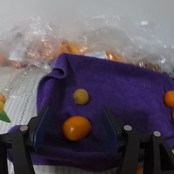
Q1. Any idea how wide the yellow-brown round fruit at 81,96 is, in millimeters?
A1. Roughly 26 millimeters

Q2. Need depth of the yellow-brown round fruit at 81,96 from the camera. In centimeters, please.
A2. Roughly 16.7 centimeters

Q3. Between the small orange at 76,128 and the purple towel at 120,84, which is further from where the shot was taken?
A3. The purple towel

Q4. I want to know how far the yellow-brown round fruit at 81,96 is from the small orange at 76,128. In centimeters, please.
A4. Roughly 6.0 centimeters

